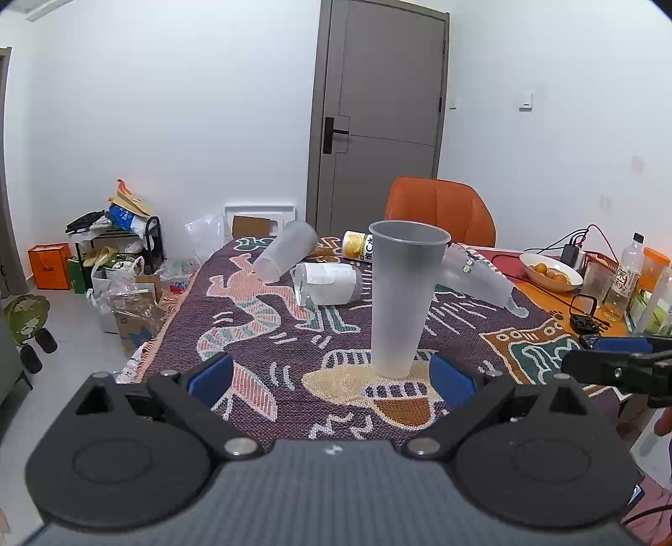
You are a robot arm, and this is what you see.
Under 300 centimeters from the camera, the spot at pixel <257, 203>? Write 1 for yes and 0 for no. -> 1
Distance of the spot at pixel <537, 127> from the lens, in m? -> Close to 0.971 meters.
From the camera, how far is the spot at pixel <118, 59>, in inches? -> 47.8 inches, roughly.
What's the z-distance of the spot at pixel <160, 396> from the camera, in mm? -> 75 millimeters or so.
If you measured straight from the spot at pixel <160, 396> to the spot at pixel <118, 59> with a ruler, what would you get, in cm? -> Best guess: 221.3 centimeters.
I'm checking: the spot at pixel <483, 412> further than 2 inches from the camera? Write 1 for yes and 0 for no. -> 1
